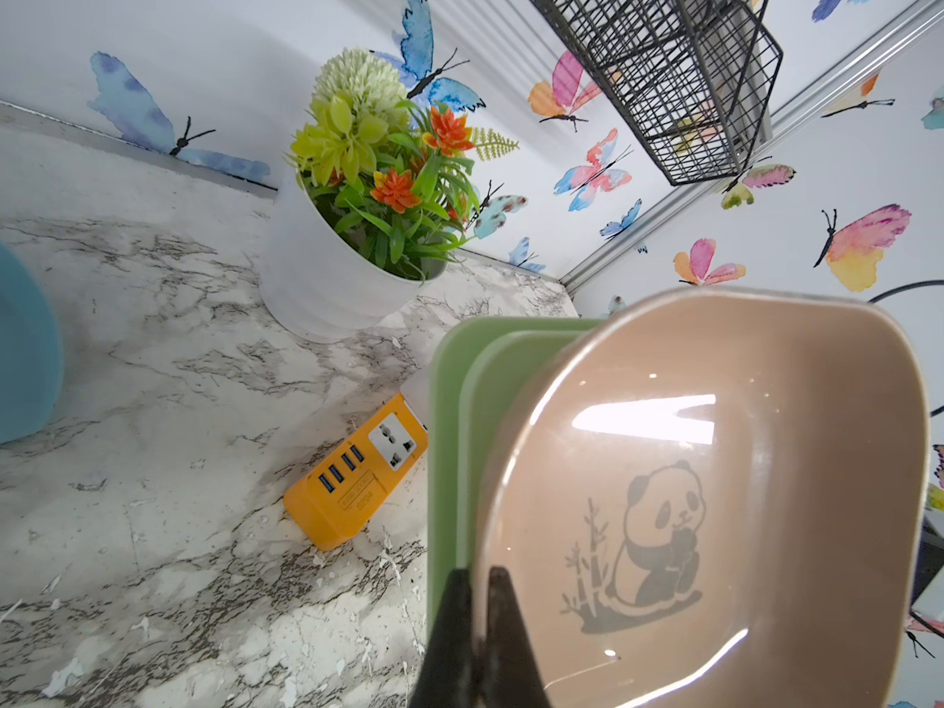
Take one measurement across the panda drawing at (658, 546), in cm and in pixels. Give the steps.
True size ≈ 5.3 cm
Endpoints: (643, 615), (678, 462)
Size in the image = √((678 - 643)² + (615 - 462)²) = 157 px
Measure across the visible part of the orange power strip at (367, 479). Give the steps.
True size ≈ 4.8 cm
Endpoints: (338, 446), (385, 499)
Size in the image = √((385 - 338)² + (499 - 446)²) = 71 px
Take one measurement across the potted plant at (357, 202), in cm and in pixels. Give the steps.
True size ≈ 11.2 cm
Endpoints: (296, 179), (462, 243)
Size in the image = √((462 - 296)² + (243 - 179)²) = 178 px
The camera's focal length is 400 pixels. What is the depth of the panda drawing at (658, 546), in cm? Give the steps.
Distance from the camera = focal length · true size / size in the image = 400 · 5.3 / 157 = 13.5 cm
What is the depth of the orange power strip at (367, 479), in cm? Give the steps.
Distance from the camera = focal length · true size / size in the image = 400 · 4.8 / 71 = 27.0 cm
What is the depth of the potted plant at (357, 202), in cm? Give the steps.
Distance from the camera = focal length · true size / size in the image = 400 · 11.2 / 178 = 25.2 cm
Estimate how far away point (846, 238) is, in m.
0.617
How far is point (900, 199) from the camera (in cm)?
58.1
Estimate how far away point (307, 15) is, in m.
0.301
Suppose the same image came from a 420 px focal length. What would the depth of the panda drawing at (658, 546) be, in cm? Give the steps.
Distance from the camera = focal length · true size / size in the image = 420 · 5.3 / 157 = 14.2 cm
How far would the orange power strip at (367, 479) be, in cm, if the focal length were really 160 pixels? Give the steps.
Distance from the camera = focal length · true size / size in the image = 160 · 4.8 / 71 = 10.8 cm
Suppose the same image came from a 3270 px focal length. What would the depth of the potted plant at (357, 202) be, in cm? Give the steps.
Distance from the camera = focal length · true size / size in the image = 3270 · 11.2 / 178 = 205.8 cm
